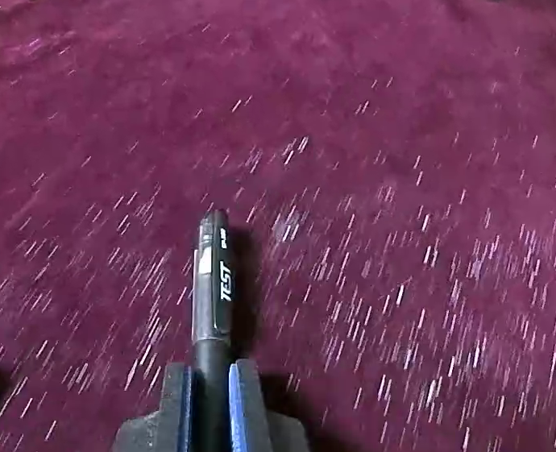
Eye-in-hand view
1. Is it the case that the spot at column 205, row 267 lies farther from the camera than the spot at column 510, row 11? Write 1 for yes and 0 for no.
0
2. Would the spot at column 191, row 114 be farther from the viewpoint than the spot at column 66, row 62? Write 1 for yes and 0 for no.
0
3. Distance, the spot at column 194, row 242 to the spot at column 395, row 235 (cm)? No need to be exact.
6
4. How far is the spot at column 188, row 431 from where the picture was taken (cm)? No need to be exact.
9
5. Say how far the spot at column 66, row 62 is from the spot at column 188, row 431. [cm] No need to be exact.
23
6. The spot at column 194, row 242 is how far from the camera (cm)? No need to be exact.
16
7. Is the gap between the camera and the spot at column 395, row 235 smaller than 37 centimetres? Write 1 for yes and 0 for no.
1
